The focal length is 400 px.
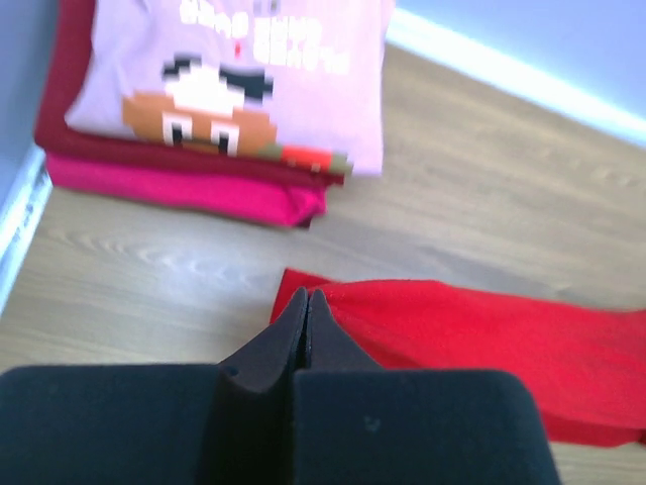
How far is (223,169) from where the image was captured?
33.7 cm

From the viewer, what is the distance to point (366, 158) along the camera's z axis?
33.0 centimetres

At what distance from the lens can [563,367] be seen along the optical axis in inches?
17.18

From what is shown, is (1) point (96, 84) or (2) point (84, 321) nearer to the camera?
(1) point (96, 84)

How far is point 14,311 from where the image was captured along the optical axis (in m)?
0.338

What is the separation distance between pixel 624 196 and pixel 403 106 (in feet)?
1.065

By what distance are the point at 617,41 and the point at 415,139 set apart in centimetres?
25.0

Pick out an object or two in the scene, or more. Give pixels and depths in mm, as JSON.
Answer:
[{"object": "pink printed tee", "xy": [232, 71], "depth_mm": 297}, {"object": "red cloth", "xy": [474, 344], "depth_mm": 418}]

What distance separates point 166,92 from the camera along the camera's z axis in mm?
281

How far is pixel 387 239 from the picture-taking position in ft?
1.402

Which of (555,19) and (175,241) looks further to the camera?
(555,19)

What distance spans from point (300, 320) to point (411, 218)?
348mm

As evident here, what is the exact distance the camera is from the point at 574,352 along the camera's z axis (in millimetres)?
445

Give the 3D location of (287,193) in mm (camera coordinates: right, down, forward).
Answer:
(-36, -50, 367)

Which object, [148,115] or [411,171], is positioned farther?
[411,171]

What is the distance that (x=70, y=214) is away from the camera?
35.8 centimetres

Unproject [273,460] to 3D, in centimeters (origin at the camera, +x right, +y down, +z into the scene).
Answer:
(-0.8, 3.4, 6.2)

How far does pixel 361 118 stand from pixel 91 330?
300 millimetres
